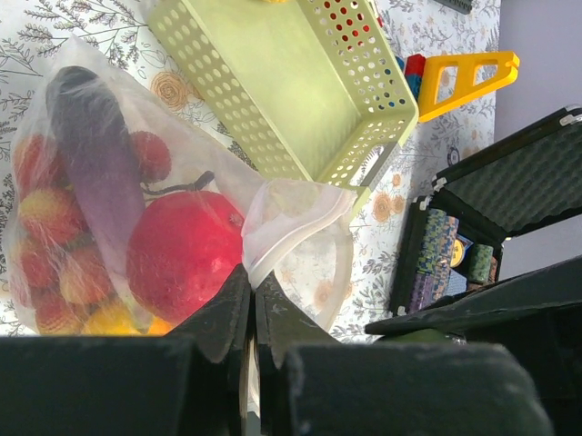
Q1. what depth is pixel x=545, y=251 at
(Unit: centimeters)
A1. about 82.3 centimeters

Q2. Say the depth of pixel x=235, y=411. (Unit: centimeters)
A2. about 6.2 centimeters

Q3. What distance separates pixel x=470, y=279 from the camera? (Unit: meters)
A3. about 0.753 meters

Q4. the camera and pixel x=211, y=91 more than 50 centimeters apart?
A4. no

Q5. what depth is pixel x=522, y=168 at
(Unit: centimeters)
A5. about 61.4 centimeters

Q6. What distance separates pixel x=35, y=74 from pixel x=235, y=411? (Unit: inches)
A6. about 13.8 inches

